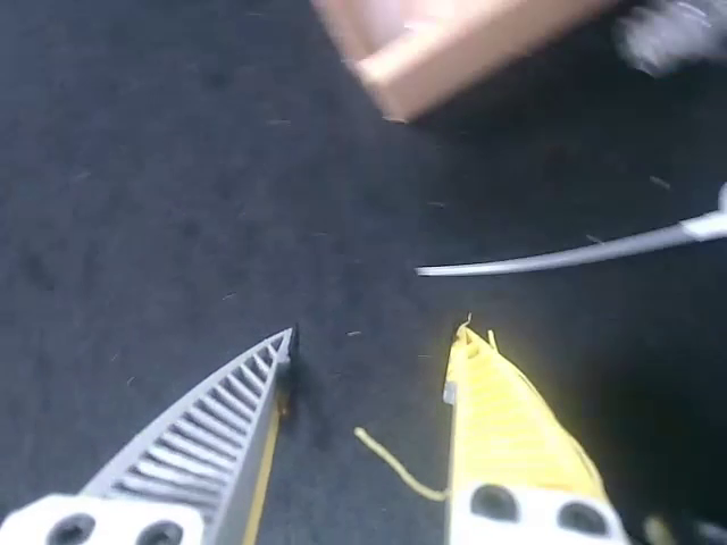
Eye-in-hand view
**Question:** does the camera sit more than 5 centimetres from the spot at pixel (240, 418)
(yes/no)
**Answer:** Yes

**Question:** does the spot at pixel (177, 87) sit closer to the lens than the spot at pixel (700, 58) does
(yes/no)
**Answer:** No

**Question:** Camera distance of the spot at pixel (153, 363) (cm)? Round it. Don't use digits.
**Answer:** Twenty-four centimetres

